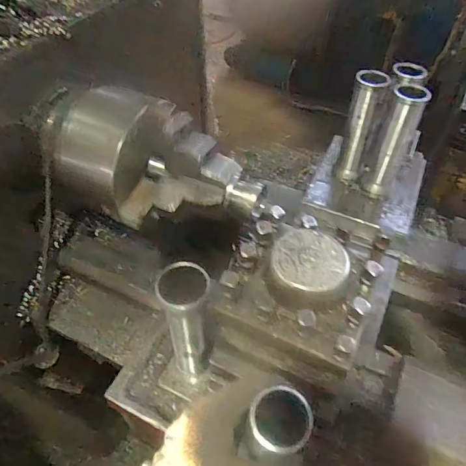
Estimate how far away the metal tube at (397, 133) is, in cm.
66.5
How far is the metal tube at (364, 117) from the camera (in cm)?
69.0
